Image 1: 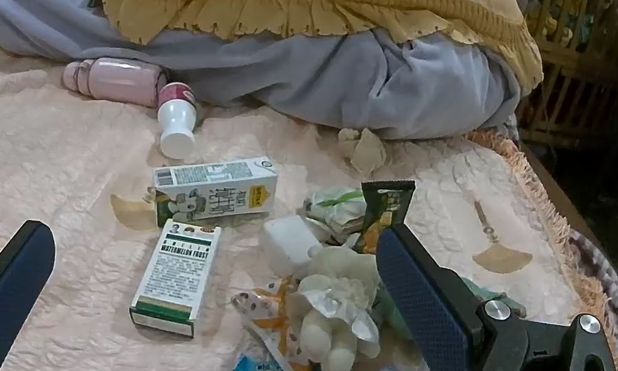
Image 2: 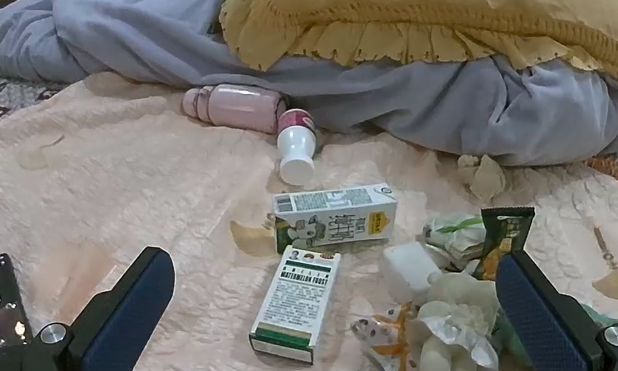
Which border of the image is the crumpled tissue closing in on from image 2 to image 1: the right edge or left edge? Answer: Left edge.
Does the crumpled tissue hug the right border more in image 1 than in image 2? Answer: No.
